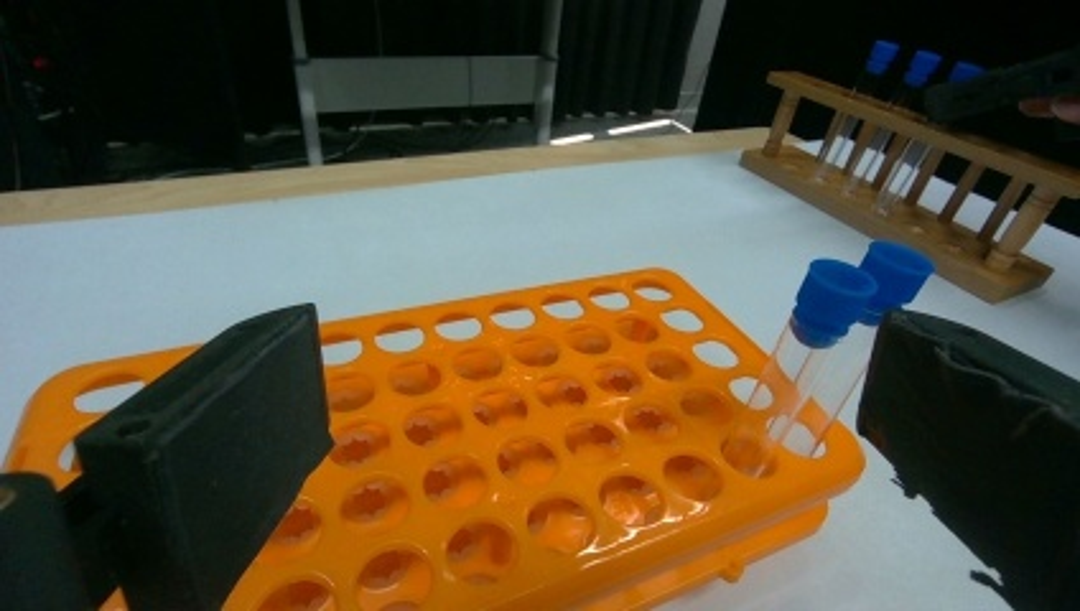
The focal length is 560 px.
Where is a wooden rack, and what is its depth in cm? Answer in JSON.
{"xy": [979, 260], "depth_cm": 38.3}
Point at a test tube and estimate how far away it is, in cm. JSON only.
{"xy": [839, 288], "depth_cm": 13.4}
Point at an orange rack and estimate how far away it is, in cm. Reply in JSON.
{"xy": [523, 484], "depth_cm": 15.9}
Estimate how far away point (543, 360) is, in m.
0.210
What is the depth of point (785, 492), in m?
0.169
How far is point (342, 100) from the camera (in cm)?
161.9
